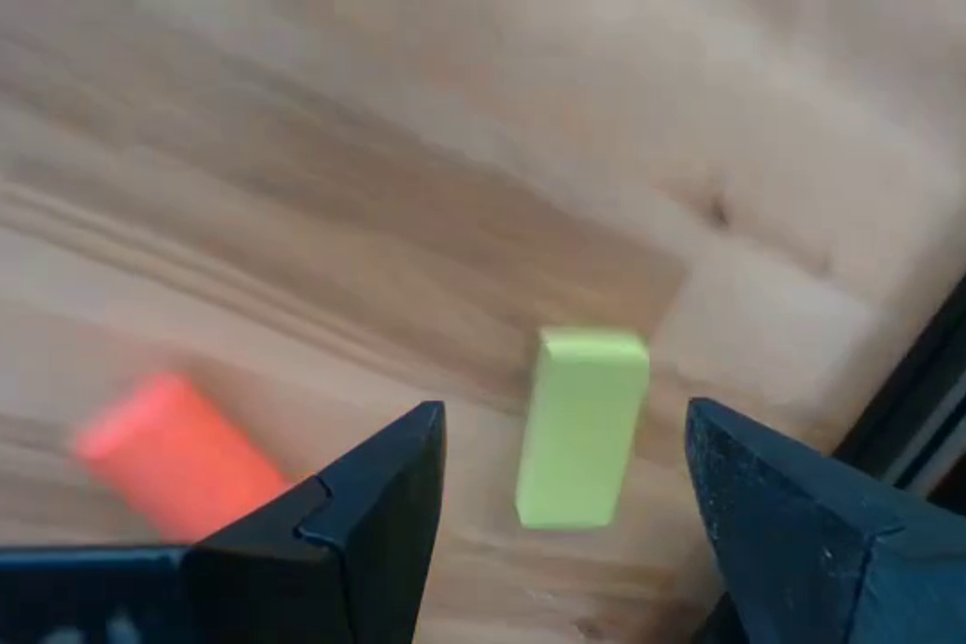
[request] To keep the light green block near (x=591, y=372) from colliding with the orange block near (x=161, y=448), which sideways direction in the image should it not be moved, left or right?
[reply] left
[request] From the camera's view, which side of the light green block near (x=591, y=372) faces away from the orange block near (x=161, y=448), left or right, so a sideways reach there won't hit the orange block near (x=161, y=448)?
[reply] right
